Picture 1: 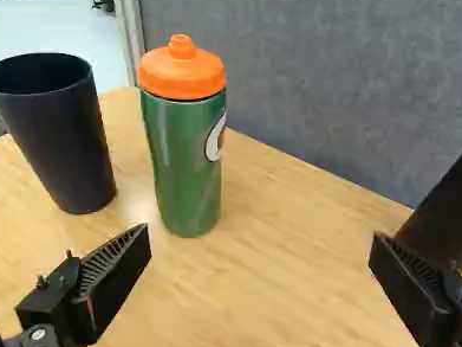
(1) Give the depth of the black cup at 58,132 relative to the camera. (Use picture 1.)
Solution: 28.3cm, roughly.
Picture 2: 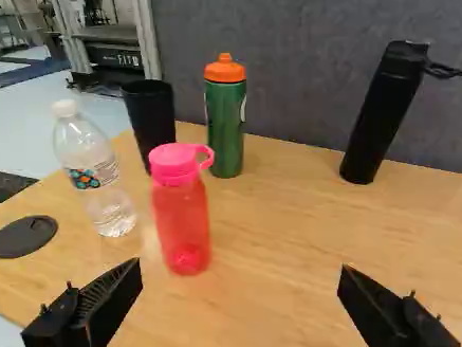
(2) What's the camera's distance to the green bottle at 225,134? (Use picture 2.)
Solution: The camera is 48.8cm from the green bottle at 225,134.
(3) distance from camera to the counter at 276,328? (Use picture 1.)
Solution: It's 28.1cm away.
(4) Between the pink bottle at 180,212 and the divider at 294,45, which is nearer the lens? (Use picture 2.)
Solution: Going with the pink bottle.
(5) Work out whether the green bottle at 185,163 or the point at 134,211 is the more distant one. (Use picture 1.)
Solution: The point at 134,211, by depth.
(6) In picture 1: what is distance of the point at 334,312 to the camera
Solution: Maybe 29.4cm.
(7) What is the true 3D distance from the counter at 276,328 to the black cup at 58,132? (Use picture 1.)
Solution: That's roughly 28.7cm.
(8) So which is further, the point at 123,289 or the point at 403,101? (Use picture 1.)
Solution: The point at 403,101 lies farther out.
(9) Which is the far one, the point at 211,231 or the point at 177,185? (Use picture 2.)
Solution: The point at 211,231 sits farther back.
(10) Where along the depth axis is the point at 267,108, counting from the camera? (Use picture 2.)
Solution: 70.7cm.
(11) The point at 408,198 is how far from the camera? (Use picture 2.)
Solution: I'd estimate 49.2cm.
